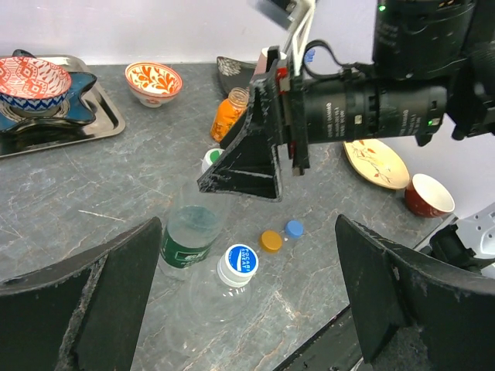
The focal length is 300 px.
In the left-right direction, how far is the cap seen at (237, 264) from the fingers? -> left: 1.0cm
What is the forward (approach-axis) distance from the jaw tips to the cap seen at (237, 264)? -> about 2.7cm
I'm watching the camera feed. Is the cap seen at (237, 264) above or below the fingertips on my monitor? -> below
